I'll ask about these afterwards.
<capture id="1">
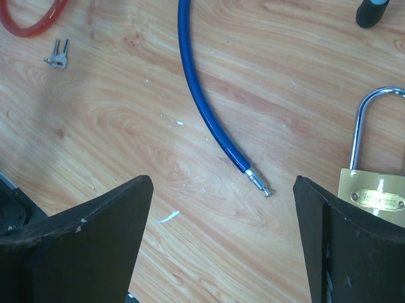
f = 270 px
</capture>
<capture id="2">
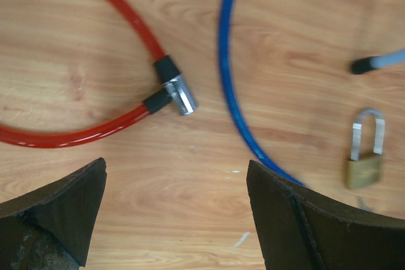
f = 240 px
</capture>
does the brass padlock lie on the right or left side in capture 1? Right.
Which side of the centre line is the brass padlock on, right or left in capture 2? Right.
